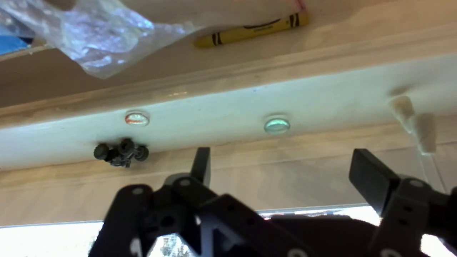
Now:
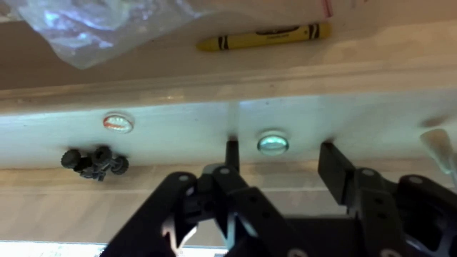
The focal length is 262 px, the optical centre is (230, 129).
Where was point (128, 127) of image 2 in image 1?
[145, 121]
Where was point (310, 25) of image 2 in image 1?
[290, 16]
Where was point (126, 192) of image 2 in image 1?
[150, 175]
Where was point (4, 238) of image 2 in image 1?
[56, 221]
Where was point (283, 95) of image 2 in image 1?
[267, 83]
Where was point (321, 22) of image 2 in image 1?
[299, 12]
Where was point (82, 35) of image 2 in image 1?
[105, 57]
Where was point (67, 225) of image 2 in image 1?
[105, 207]
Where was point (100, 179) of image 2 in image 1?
[127, 166]
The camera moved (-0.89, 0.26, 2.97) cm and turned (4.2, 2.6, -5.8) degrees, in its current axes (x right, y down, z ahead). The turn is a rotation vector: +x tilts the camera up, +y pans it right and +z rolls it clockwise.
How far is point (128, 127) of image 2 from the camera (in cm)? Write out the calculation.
Same point in image 1: (145, 121)
Lens distortion: small
Without the rotation = (145, 121) rotated by (-4.2, -2.6, 5.8) degrees = (132, 131)
Shift in x = 132 - 128 = 4 px, too small to triangulate
Depth by eye ≈ 14.9 cm
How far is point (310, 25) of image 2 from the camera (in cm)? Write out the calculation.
Same point in image 1: (290, 16)
Lens distortion: small
Without the rotation = (290, 16) rotated by (-4.2, -2.6, 5.8) degrees = (286, 45)
Shift in x = 286 - 310 = -24 px
Pixels from centre = 286 - 230 = 56 px
Depth = (focal length × move right - pixels from centre × move ahead) / shift = (262 × (-0.89) - 56 × 2.97) / (-24) = (-233.18 - 166.32) / (-24) = -399.5 / (-24) = 16.6 cm
